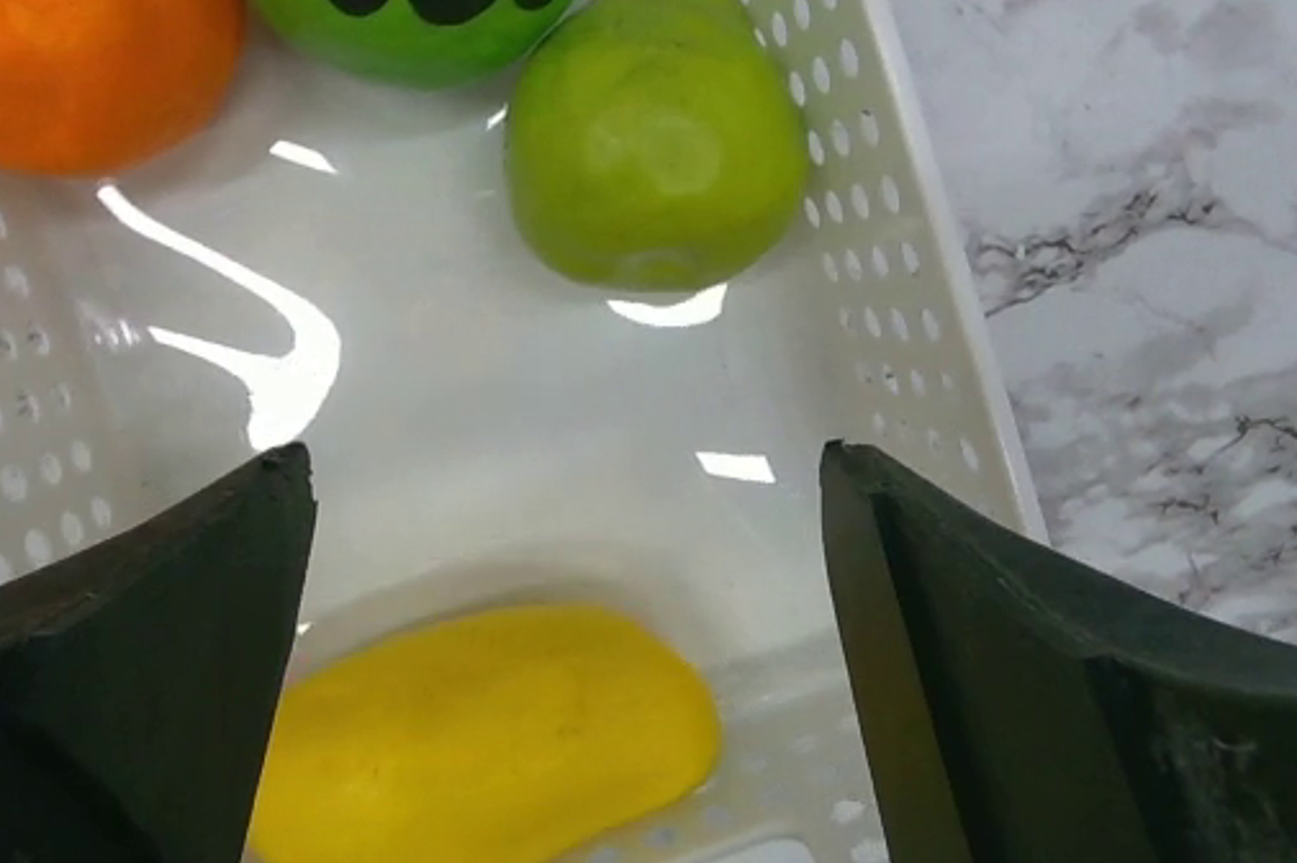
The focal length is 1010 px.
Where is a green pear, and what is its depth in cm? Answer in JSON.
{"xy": [658, 165], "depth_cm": 21.0}
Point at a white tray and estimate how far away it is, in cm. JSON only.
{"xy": [70, 353], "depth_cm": 25.4}
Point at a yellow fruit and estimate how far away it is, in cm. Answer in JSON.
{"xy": [463, 751], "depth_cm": 22.7}
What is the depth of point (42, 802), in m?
0.078
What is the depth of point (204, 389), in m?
0.266
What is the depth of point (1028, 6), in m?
0.287
